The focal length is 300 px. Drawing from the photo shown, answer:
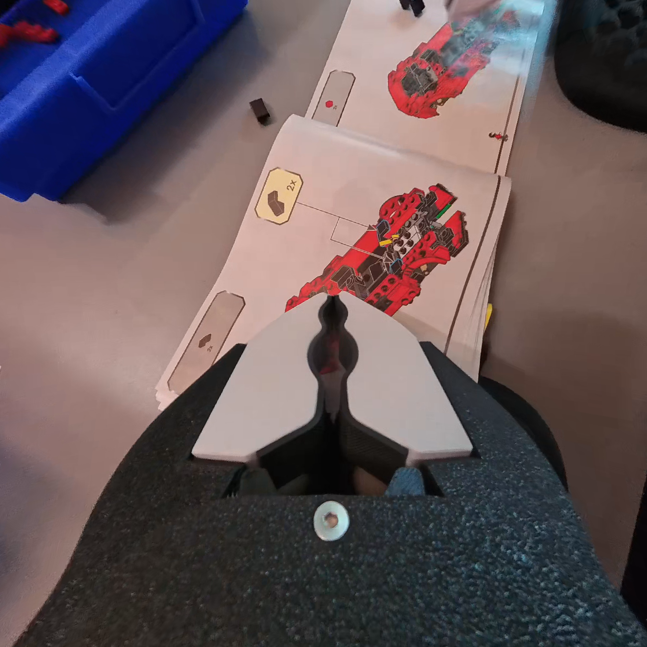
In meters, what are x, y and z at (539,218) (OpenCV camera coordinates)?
(0.125, -0.060, 0.164)

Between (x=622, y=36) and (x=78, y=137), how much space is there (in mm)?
308

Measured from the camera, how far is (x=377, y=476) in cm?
7.4

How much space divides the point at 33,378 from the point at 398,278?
200 millimetres

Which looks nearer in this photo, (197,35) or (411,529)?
(411,529)

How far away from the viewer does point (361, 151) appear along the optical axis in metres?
0.17

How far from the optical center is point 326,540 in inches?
1.93

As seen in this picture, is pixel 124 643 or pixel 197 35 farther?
pixel 197 35

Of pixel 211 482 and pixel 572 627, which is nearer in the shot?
pixel 572 627

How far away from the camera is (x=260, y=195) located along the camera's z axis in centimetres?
16.7

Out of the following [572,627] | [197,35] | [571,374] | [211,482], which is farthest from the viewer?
[197,35]

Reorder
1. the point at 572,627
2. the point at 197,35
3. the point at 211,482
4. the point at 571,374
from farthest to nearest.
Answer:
the point at 197,35
the point at 571,374
the point at 211,482
the point at 572,627

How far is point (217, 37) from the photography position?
19.8 centimetres

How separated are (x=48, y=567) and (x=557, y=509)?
0.21 m

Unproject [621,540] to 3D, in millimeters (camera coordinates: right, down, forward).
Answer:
(137, 99, 134)

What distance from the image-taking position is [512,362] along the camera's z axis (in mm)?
151

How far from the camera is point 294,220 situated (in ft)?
0.54

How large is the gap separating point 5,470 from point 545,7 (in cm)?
42.4

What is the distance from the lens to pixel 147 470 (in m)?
0.06

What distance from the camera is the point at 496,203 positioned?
0.15 meters

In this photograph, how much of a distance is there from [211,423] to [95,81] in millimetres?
179

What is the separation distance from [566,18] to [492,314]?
0.20 metres

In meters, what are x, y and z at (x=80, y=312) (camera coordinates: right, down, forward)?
(-0.134, -0.006, 0.168)
